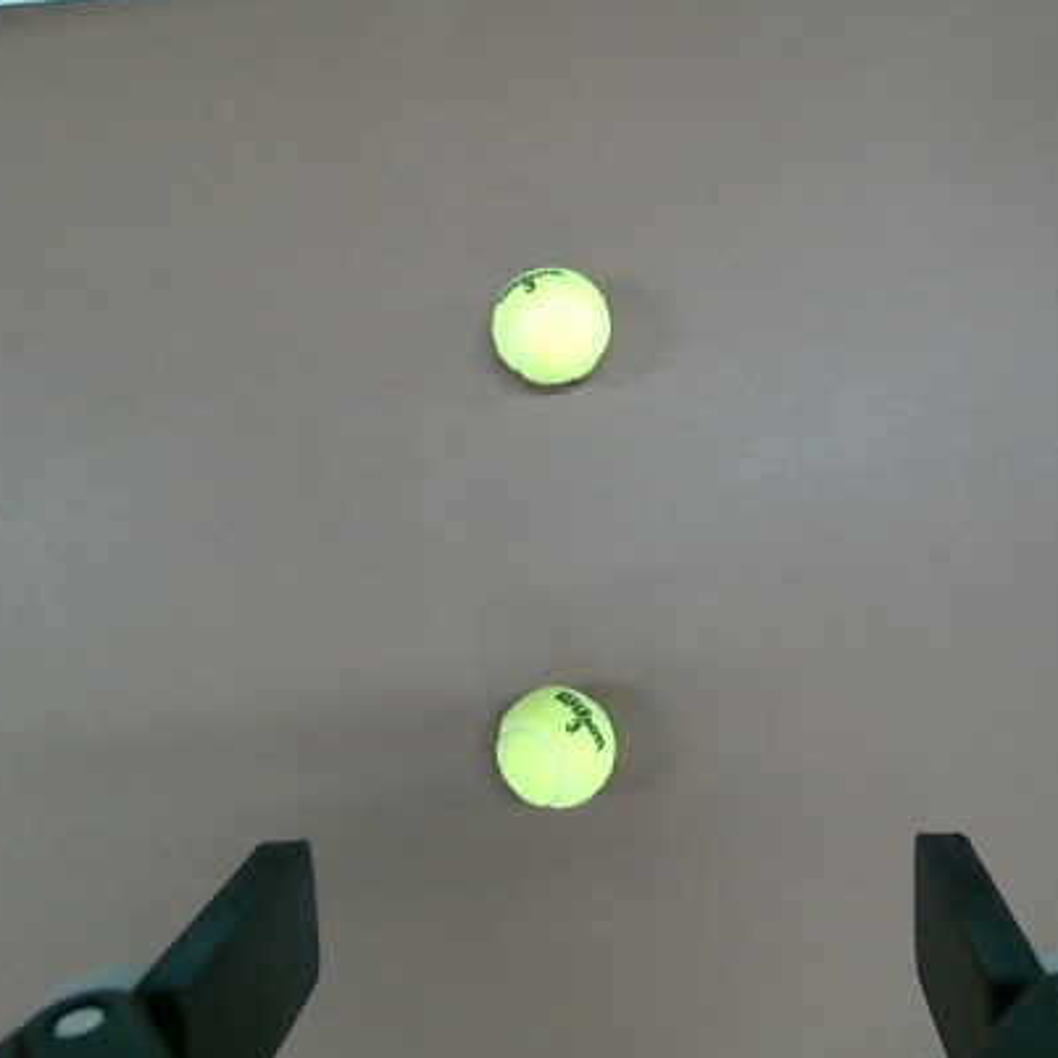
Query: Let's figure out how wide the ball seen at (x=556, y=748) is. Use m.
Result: 0.065
